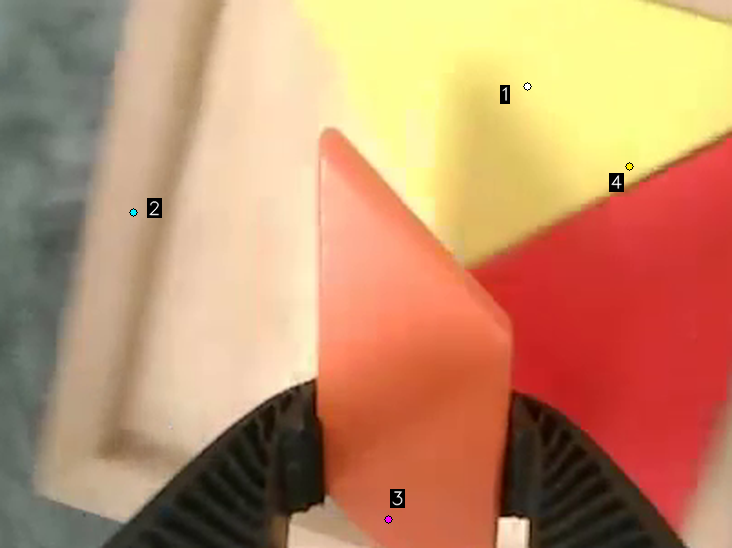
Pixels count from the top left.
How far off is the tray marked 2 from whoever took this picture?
15.0 cm
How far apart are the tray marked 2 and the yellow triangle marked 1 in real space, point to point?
7.2 cm
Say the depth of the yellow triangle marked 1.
13.2 cm
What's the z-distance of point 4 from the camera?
13.0 cm
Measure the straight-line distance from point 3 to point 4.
6.7 cm
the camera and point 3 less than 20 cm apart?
yes
